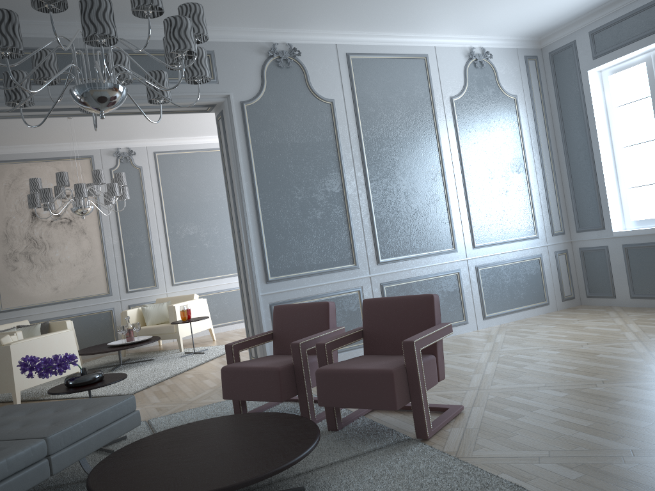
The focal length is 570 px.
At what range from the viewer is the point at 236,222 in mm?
4458

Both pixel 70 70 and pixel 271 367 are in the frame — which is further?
pixel 271 367

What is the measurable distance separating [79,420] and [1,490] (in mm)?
450

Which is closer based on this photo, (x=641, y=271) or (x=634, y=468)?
(x=634, y=468)

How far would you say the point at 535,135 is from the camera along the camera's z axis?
18.7 feet

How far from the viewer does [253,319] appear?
440 cm

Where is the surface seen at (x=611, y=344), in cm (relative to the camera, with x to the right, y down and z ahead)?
(196, 76, 392)

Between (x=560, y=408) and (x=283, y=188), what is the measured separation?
2.61 meters

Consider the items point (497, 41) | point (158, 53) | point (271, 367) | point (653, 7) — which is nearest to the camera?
point (271, 367)

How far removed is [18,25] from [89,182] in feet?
18.7

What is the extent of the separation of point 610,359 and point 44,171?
261 inches

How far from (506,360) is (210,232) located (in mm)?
5045

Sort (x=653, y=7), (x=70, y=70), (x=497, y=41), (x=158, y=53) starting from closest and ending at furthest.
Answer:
1. (x=70, y=70)
2. (x=158, y=53)
3. (x=653, y=7)
4. (x=497, y=41)

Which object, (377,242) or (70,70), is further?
(377,242)

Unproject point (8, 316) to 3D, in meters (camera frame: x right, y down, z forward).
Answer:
(-3.85, 0.98, 6.85)

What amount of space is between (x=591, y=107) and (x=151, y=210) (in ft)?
17.9

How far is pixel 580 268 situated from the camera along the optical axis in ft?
18.8

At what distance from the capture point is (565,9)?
504cm

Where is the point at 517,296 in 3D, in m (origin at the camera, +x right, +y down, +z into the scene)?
(1.83, 0.59, 5.44)

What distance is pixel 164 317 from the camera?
6973 mm

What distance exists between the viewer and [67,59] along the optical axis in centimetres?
396

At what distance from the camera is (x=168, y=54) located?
2282 millimetres

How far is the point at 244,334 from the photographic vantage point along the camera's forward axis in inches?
289
